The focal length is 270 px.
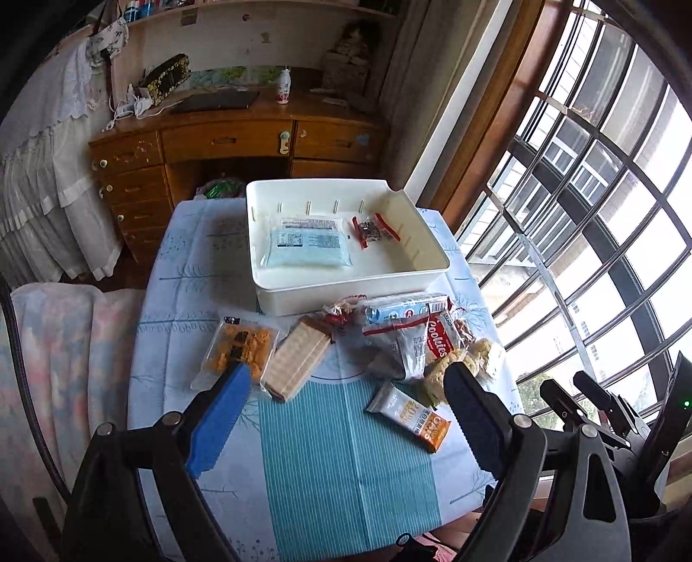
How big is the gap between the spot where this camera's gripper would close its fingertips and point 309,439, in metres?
0.244

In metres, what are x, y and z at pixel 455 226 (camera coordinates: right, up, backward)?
(0.418, 0.250, -0.922)

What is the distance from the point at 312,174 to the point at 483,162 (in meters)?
0.626

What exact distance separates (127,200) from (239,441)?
1108 mm

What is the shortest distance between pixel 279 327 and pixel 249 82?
1.282m

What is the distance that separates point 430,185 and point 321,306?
0.698m

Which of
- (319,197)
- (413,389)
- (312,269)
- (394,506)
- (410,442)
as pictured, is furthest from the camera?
(319,197)

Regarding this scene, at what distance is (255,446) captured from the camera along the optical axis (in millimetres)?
289

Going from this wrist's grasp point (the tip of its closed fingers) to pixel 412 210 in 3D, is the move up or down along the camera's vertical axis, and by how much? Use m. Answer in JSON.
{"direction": "up", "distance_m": 0.199}

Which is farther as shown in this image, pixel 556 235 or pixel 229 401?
pixel 556 235

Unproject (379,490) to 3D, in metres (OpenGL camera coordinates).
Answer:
(0.048, -0.266, -0.286)

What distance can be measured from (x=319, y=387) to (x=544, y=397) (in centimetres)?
28.3

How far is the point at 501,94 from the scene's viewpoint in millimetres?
490

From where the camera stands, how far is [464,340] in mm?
425

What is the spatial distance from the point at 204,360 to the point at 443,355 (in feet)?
1.115

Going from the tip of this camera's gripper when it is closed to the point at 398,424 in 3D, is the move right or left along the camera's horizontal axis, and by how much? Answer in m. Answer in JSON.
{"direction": "right", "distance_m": 0.076}

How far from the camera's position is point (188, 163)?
964mm

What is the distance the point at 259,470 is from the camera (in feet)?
0.892

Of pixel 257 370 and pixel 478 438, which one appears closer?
pixel 478 438

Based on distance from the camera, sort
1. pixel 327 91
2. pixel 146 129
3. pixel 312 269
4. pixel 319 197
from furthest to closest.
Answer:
pixel 327 91 > pixel 146 129 > pixel 319 197 > pixel 312 269

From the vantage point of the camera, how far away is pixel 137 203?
0.835m

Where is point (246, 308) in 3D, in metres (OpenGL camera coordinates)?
(-0.153, -0.025, -0.397)

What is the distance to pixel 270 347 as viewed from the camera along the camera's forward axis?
1.076 ft

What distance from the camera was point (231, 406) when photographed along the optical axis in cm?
9.2

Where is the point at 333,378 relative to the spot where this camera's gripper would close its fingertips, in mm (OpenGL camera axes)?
(-15, -87, -237)

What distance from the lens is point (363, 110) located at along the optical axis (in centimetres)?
86.1

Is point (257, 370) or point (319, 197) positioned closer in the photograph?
point (257, 370)
